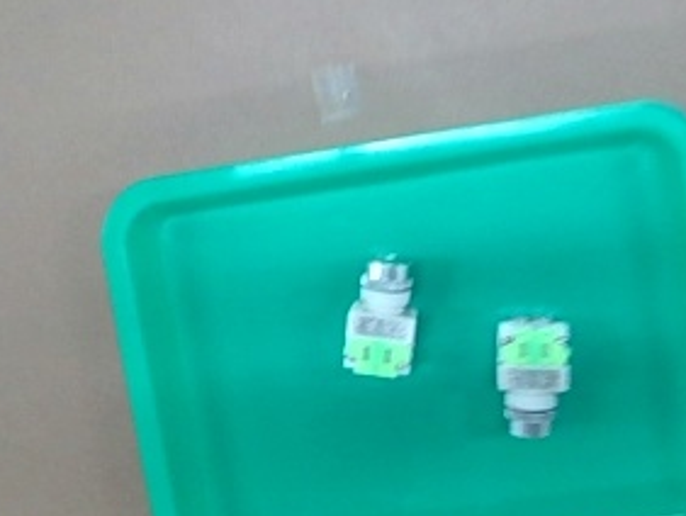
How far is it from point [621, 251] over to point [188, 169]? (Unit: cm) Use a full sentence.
The straight-line distance between point [621, 251] and point [188, 169] is 25.1 cm.
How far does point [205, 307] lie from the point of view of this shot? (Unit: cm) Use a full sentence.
Point [205, 307] has a depth from the camera of 55.9 cm.
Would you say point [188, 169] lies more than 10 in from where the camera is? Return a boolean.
True
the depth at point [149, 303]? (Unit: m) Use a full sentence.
From where the picture was taken, point [149, 303] is about 0.537 m away.
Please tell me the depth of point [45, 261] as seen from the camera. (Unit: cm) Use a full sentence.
The camera sees point [45, 261] at a depth of 56.6 cm.
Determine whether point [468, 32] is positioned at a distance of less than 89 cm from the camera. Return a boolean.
True
